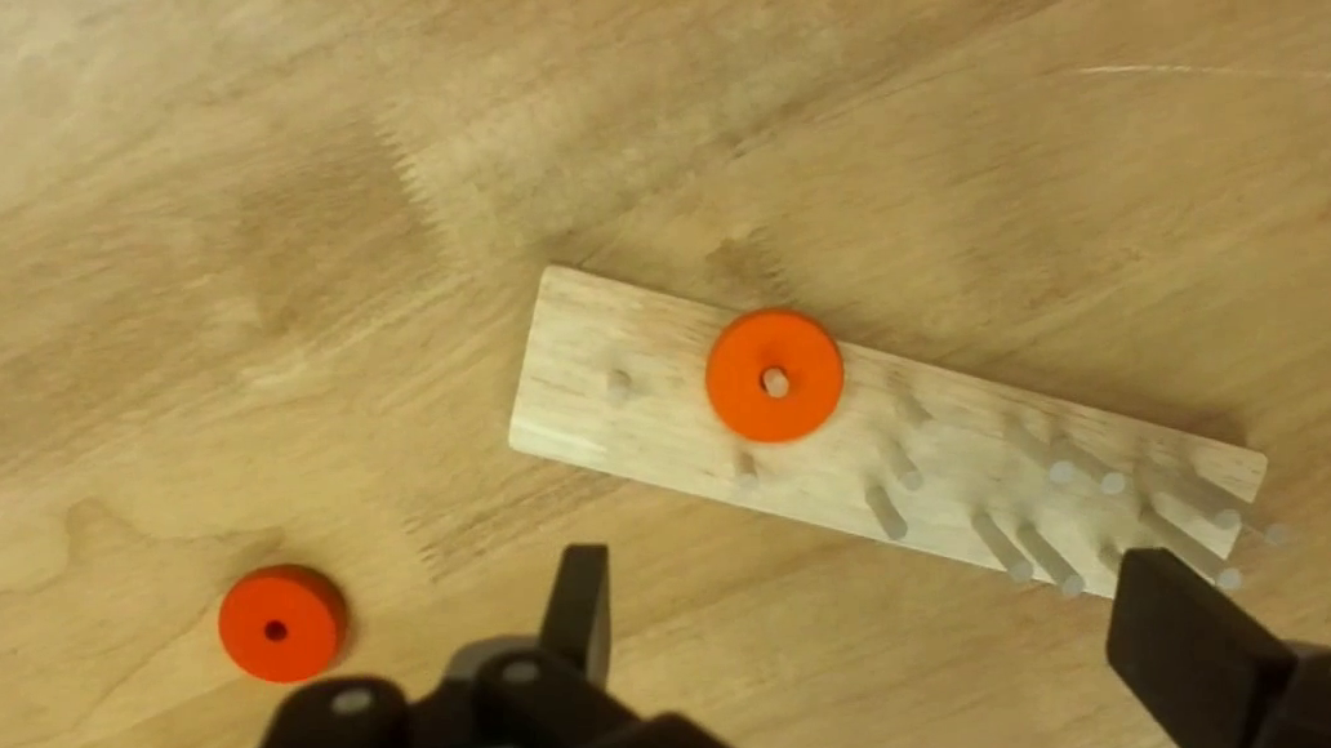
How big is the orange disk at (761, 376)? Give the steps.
True size ≈ 3.9 cm
Edge pixels: (704, 376), (844, 376)
Size in the image = 844 − 704 = 140 px
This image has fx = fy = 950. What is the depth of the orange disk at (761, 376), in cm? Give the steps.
Distance = focal length × true size / size in the image = 950 × 3.9 / 140 = 26.5 cm
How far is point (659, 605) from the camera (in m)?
0.297
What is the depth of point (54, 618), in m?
0.295
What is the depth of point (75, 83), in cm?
25.1
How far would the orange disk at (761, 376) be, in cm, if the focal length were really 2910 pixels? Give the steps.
Distance = focal length × true size / size in the image = 2910 × 3.9 / 140 = 81.1 cm
